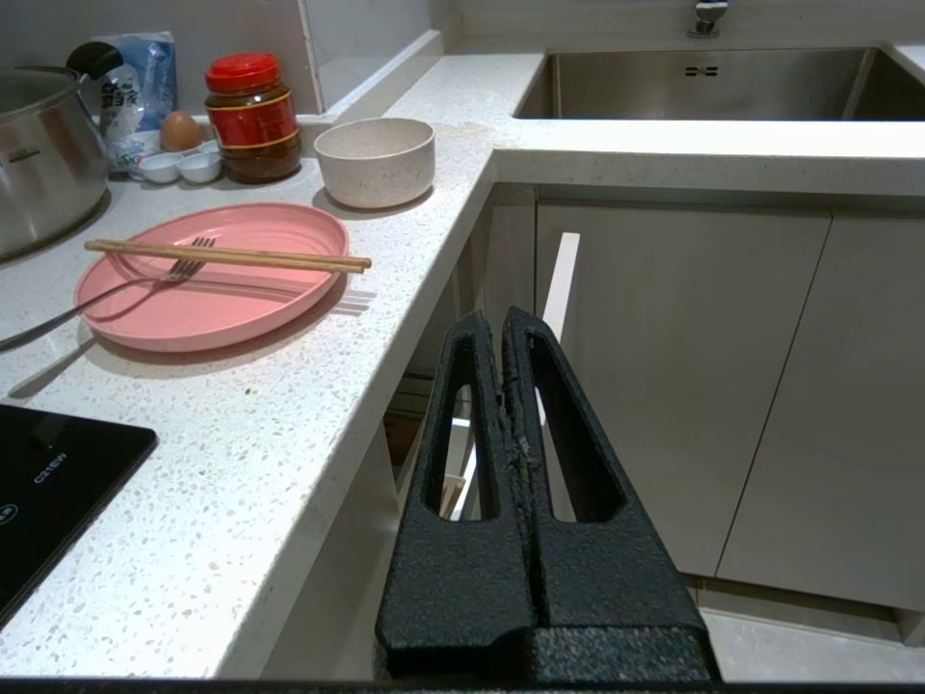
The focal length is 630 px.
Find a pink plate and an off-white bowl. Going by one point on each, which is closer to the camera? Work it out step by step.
Pink plate: at (213, 280), depth ≈ 49.4 cm
Off-white bowl: at (374, 162), depth ≈ 55.7 cm
Depths: 49.4 < 55.7
Closer: pink plate
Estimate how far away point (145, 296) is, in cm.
48.5
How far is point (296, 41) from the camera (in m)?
0.662
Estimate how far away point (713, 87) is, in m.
1.044
